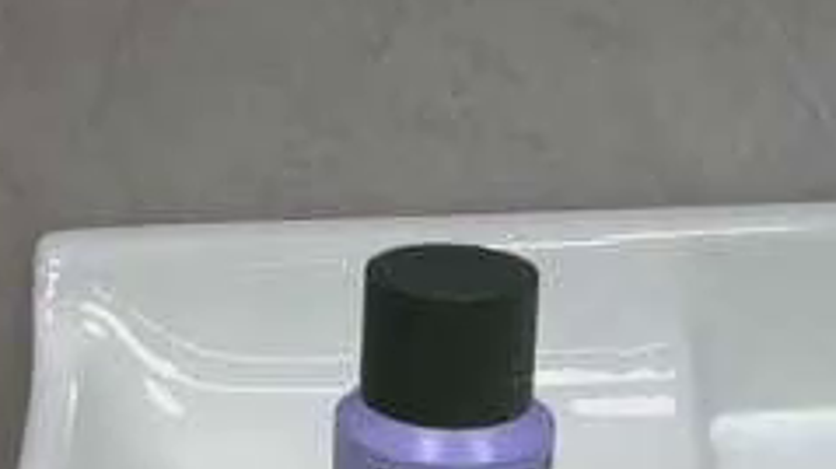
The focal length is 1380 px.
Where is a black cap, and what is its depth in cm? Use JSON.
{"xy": [449, 309], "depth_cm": 25.6}
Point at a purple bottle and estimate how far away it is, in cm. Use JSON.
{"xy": [442, 428], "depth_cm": 26.4}
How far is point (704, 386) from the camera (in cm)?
46.6
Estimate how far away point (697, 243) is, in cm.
46.3
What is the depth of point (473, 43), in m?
0.450
